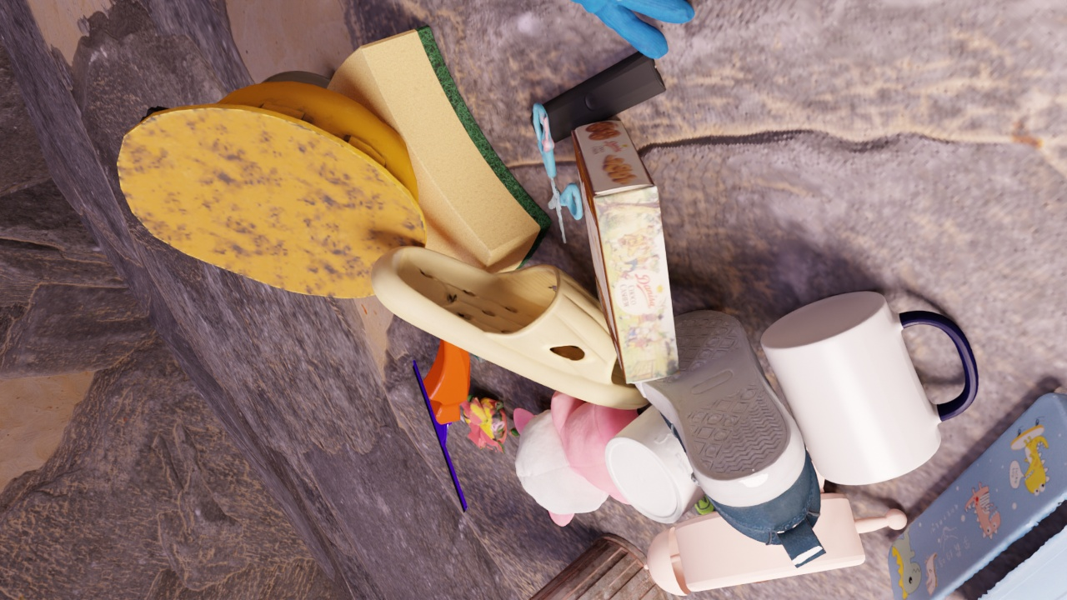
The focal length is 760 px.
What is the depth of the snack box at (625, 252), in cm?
55.6
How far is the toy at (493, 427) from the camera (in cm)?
96.2
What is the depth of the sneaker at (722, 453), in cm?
53.8
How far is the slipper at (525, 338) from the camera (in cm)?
64.0
